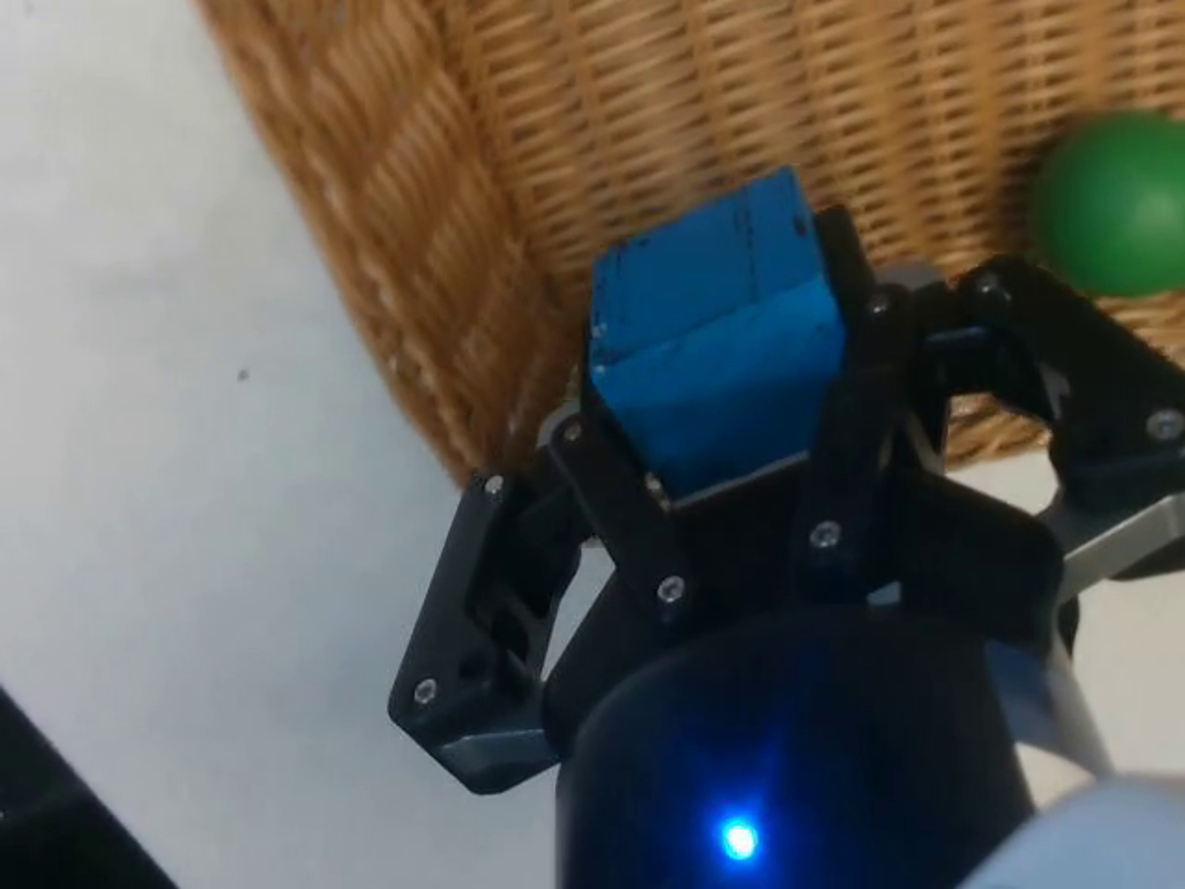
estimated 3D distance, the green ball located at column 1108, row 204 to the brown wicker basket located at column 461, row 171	6.0 inches.
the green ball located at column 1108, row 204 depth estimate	10.1 inches.
